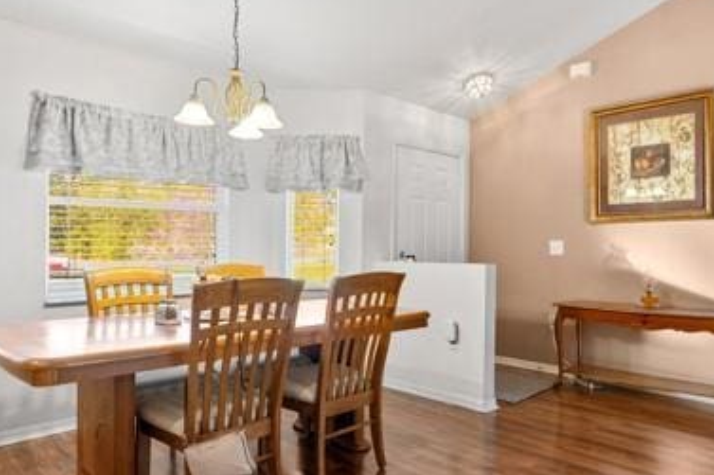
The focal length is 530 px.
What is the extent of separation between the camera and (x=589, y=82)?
14.6ft

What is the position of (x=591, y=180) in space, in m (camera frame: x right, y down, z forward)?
(2.01, -0.48, 4.37)

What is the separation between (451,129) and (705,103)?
7.20ft

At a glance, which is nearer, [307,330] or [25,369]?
[25,369]

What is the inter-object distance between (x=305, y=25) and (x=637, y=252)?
9.96 ft

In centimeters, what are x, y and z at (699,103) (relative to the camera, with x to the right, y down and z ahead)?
(256, -100, 378)

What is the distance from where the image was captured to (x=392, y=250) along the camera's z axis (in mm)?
4635

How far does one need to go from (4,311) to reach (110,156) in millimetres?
1099

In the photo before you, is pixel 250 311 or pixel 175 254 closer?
pixel 250 311

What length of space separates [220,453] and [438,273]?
2.31 m

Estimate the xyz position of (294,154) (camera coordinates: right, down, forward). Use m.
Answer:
(-0.47, -0.65, 4.33)

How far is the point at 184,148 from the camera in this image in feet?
12.8

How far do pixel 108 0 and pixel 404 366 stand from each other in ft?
10.2

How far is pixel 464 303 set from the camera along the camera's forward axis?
3790mm

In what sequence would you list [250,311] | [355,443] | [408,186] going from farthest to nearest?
[408,186], [355,443], [250,311]

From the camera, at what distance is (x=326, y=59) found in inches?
158

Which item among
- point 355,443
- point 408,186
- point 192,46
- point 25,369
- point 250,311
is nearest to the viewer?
point 25,369

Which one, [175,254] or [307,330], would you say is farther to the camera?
[175,254]

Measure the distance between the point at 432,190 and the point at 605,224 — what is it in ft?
5.19

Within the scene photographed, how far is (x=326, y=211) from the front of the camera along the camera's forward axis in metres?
4.48

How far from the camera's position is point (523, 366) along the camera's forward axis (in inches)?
188

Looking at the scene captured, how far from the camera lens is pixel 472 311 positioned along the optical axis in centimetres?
373

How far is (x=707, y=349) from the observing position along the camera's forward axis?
369 cm
